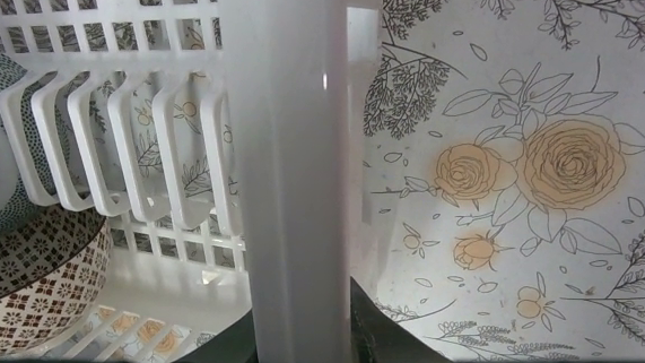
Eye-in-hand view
If the gripper were to line up with the brown-patterned bowl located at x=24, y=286, would it shift left or right?
Answer: left
Along the gripper's pointing direction, would the brown-patterned bowl lie beyond a 0.6 in advance?
Answer: yes
